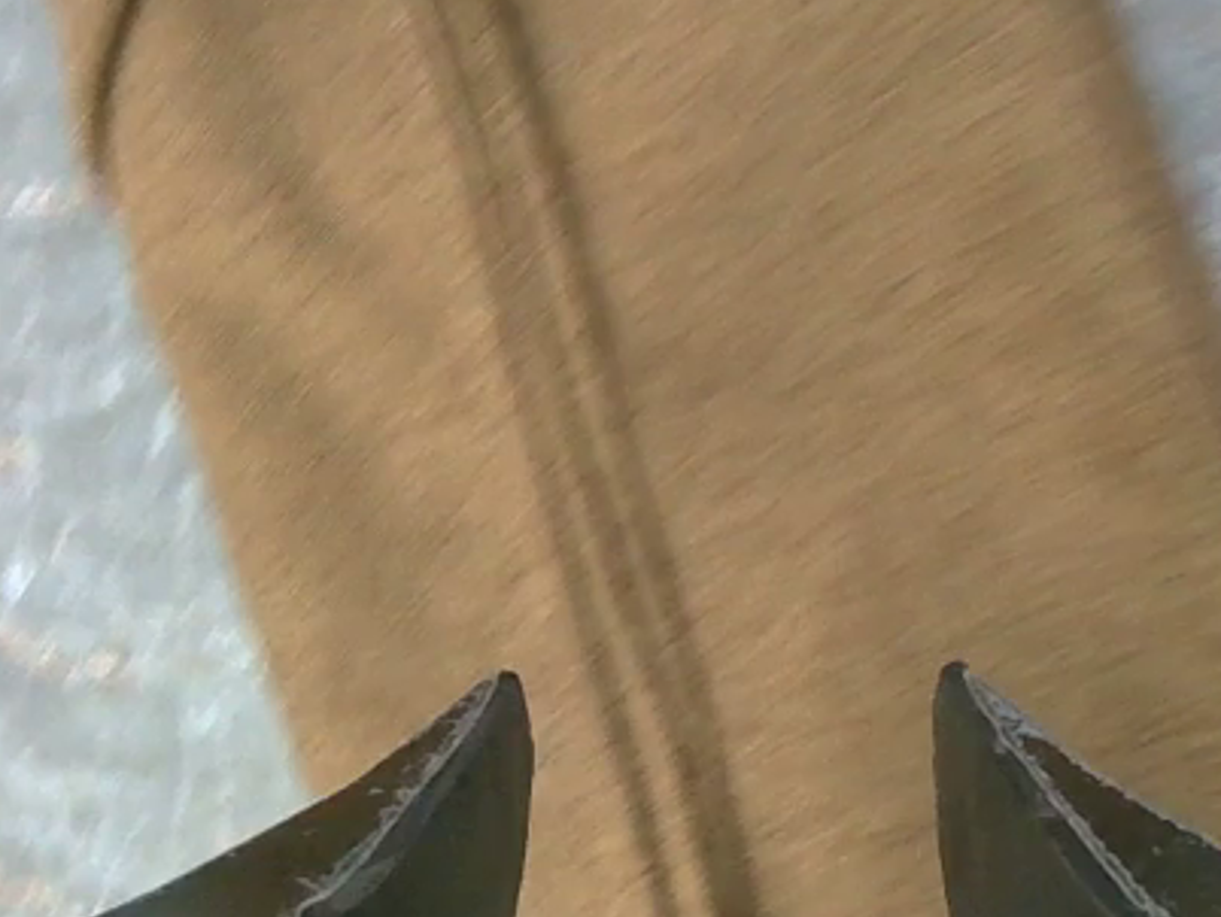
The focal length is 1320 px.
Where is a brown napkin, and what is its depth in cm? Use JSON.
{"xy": [709, 368], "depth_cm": 21.9}
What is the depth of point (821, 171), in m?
0.21
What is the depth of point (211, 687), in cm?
24.2
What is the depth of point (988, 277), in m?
0.21
